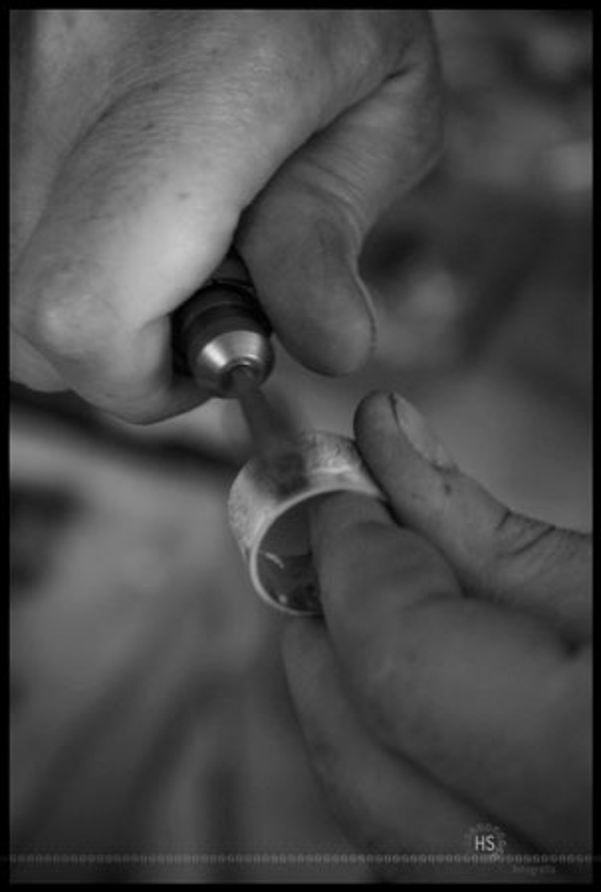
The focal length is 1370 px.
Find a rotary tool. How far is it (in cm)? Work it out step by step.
Pixel: (231, 347)
Opposite edges: (209, 280), (262, 450)
Apparent span = √((262 - 209)² + (450 - 280)²) = 178 px
Physical span ≈ 3.8 cm
Distance = focal length × physical span / apparent span = 1370 × 3.8 / 178 = 29.2 cm
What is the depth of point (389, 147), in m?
0.359
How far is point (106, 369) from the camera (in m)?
0.304
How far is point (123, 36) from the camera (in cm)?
32.5
